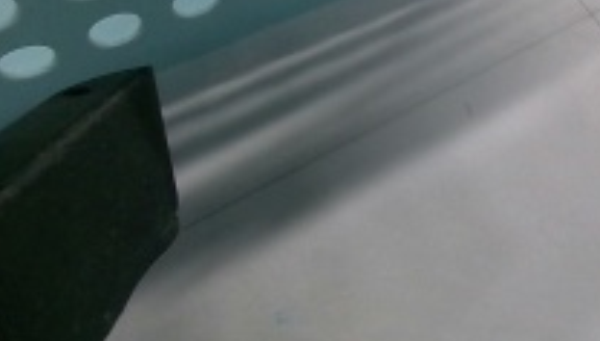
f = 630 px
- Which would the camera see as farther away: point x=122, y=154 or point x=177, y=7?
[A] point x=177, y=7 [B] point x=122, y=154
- [A]
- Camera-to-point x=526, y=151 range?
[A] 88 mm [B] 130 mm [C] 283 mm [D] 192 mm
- [B]
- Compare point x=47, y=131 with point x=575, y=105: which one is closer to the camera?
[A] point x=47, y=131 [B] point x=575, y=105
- [A]
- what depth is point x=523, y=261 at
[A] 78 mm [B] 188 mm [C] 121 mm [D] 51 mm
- [C]
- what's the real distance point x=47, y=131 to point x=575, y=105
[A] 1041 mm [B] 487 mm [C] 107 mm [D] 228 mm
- [C]
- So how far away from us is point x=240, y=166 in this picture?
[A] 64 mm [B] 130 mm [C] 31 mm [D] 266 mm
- [B]
